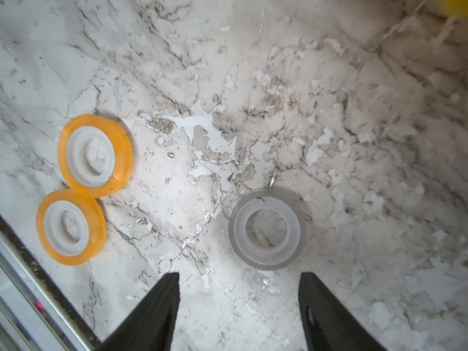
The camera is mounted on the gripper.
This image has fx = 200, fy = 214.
How wide does the tape at (94, 154) measure? 5.5 cm
